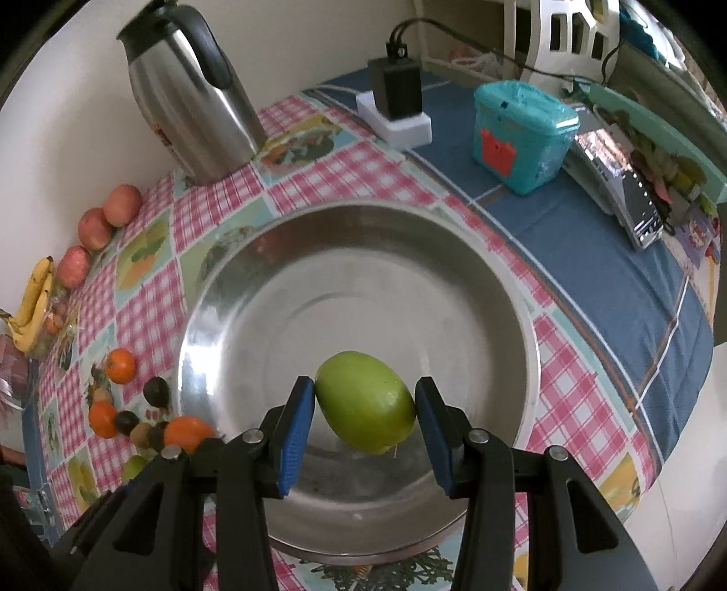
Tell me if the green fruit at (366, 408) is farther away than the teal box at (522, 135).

No.

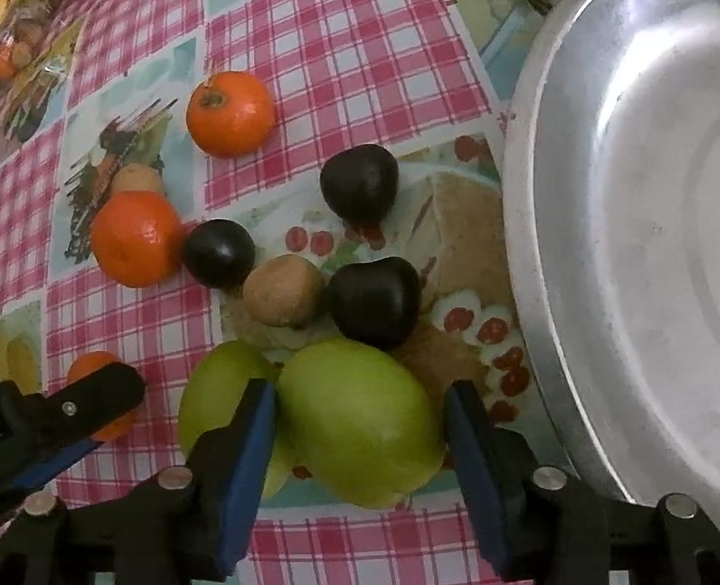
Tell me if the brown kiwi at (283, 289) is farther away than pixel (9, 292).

No.

